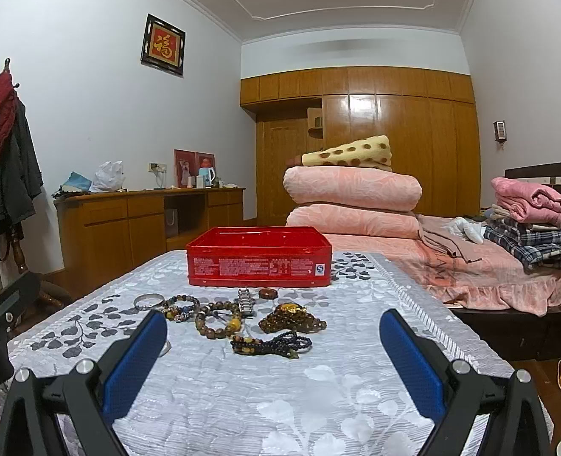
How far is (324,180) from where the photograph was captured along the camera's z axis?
1.17m

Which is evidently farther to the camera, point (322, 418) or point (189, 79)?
point (189, 79)

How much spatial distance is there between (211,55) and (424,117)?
308.1 cm

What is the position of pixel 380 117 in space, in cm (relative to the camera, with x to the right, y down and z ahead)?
(138.2, -153.6, 319.6)

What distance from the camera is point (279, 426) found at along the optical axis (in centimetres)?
14.1

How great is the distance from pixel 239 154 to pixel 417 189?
332.6 centimetres

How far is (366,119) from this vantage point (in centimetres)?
326.3

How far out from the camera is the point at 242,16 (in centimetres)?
294.4

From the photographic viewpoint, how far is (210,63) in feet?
9.94

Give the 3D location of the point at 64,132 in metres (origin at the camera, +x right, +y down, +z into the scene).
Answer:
(-1.648, -0.767, 1.392)

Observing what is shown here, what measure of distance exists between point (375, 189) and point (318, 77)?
3101 mm

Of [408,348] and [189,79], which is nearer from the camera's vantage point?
[408,348]

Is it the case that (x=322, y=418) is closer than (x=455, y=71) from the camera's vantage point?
Yes

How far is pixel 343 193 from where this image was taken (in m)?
1.14

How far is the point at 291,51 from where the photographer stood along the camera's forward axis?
3.49 m

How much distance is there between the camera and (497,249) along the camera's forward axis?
33.72 inches

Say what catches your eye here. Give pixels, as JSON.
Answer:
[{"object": "dark bead strand", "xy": [272, 344]}, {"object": "small reddish ring", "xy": [268, 293]}, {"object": "metal link band", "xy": [245, 301]}, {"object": "brown wooden bead bracelet", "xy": [218, 321]}]

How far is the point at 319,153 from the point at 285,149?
122.30 inches
